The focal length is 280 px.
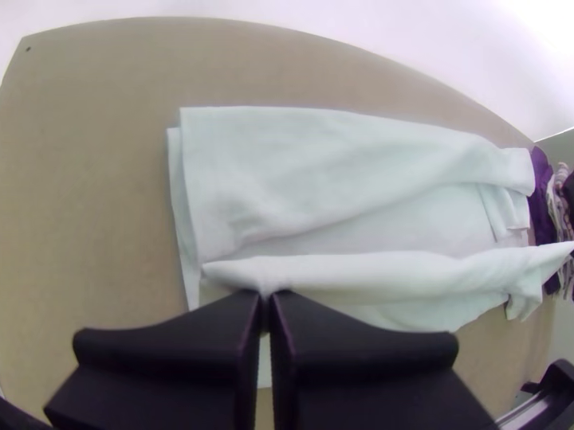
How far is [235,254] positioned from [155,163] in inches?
3.74

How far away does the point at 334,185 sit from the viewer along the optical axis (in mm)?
222

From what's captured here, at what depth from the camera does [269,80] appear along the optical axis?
0.24 meters

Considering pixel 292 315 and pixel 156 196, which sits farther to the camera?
pixel 156 196

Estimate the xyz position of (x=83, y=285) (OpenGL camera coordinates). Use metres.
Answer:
(-0.153, -0.053, -0.161)

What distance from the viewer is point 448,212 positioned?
0.30 meters

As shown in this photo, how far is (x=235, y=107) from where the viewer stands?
207mm

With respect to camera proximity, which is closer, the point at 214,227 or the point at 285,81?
the point at 214,227

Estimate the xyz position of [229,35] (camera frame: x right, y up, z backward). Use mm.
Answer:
(-55, 185, -235)

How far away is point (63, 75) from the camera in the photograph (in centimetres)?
17.0

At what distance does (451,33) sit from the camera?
35.2 centimetres

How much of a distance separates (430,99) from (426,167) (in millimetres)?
150

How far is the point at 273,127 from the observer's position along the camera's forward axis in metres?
0.21

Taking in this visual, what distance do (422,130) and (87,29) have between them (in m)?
0.38

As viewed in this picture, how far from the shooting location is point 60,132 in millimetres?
167

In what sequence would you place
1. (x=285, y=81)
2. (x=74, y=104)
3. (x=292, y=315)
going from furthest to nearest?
(x=285, y=81)
(x=74, y=104)
(x=292, y=315)

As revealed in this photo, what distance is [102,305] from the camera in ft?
0.54

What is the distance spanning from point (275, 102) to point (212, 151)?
0.291 feet

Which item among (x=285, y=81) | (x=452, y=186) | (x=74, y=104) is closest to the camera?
(x=74, y=104)

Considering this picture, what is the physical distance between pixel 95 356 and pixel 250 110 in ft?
0.68

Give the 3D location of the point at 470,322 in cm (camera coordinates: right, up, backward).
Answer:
(26.2, -14.7, -30.2)

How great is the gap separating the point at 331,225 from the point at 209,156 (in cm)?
11.7

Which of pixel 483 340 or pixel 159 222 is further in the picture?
pixel 483 340
